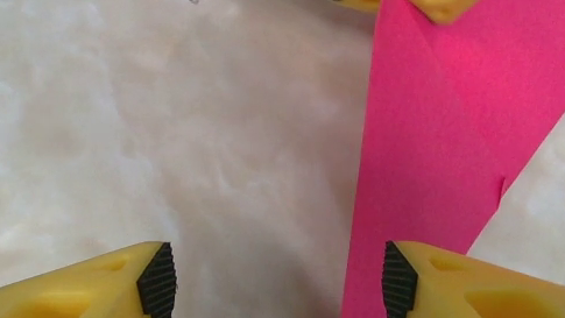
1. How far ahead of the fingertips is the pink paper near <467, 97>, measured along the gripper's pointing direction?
0.079 m
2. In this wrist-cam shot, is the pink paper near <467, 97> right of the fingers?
Yes
